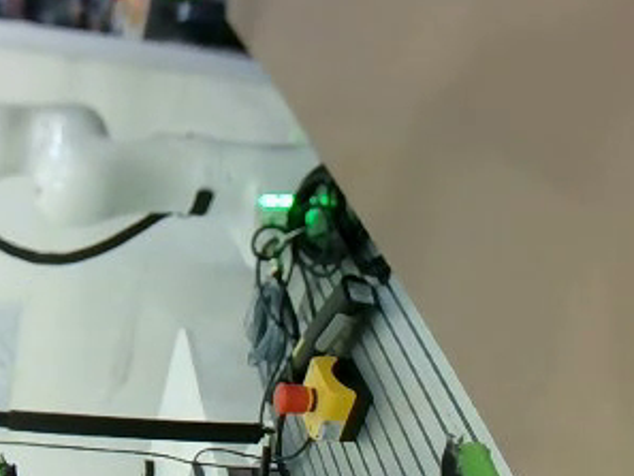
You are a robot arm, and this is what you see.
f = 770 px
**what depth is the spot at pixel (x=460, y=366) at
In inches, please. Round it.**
Approx. 19 in.

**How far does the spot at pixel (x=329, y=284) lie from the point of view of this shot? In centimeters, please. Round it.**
Approx. 103 cm.

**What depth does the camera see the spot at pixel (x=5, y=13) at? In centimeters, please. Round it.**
Approx. 182 cm.

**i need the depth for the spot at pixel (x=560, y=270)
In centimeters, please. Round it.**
Approx. 39 cm.

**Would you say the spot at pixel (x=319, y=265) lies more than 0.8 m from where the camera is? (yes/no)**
Yes.

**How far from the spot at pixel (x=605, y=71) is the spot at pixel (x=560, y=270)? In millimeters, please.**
Approx. 104 mm.

